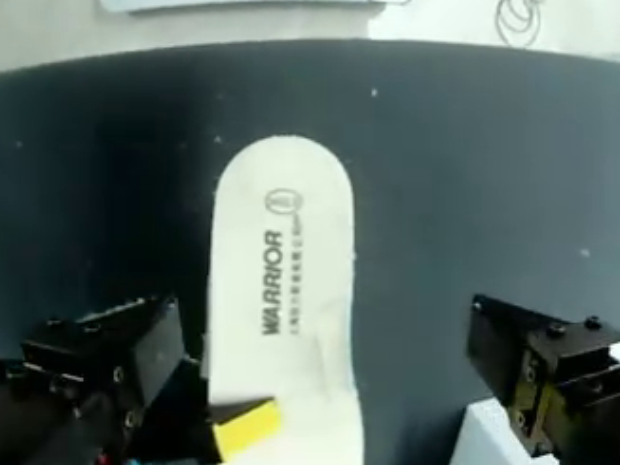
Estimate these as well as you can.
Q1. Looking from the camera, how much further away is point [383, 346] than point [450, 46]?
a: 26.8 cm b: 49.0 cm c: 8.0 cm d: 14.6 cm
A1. c

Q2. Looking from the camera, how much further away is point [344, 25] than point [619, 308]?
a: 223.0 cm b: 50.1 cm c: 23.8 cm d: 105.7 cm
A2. b

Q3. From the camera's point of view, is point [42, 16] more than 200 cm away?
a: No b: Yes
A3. a

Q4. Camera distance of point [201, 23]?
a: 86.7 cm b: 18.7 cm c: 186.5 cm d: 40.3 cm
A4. a

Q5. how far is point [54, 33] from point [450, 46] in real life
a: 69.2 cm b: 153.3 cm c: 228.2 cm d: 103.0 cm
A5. d

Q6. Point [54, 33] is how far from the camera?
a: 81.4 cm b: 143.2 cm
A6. a

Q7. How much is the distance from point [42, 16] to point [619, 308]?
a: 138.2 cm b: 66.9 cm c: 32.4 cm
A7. a

